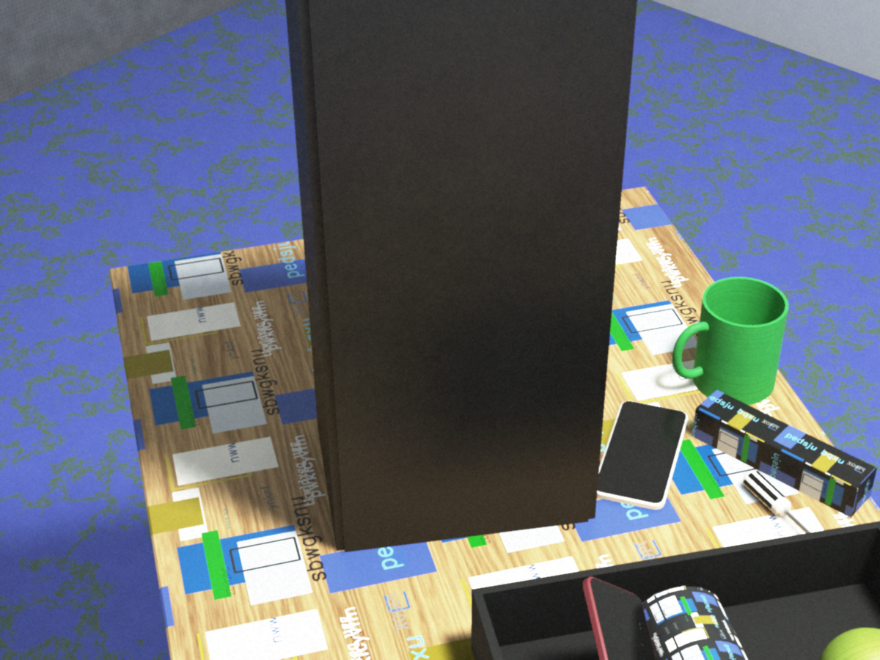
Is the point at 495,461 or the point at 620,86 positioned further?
the point at 495,461

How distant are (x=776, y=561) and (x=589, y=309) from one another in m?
0.29

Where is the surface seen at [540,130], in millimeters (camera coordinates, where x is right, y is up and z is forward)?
(79, 156, 1144)

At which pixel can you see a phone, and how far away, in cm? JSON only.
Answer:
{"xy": [641, 455], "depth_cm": 148.3}

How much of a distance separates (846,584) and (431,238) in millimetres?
517

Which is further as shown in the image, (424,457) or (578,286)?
(424,457)

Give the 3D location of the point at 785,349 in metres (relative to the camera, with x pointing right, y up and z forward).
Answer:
(0.735, -0.041, 3.098)

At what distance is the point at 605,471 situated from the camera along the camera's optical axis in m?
1.46

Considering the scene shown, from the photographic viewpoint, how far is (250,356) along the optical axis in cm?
162.9

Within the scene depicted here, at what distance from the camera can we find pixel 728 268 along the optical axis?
3.34 metres

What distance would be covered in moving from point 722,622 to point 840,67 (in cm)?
320.1

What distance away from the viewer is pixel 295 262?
5.827ft

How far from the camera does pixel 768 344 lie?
151.2cm

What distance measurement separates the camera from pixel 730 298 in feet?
5.17

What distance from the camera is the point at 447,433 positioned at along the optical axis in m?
1.32

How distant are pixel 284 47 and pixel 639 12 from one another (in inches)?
42.57

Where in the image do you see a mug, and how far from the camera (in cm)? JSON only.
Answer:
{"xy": [735, 346], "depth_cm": 151.0}

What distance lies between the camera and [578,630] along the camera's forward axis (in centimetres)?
130.2

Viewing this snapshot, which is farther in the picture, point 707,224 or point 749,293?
point 707,224
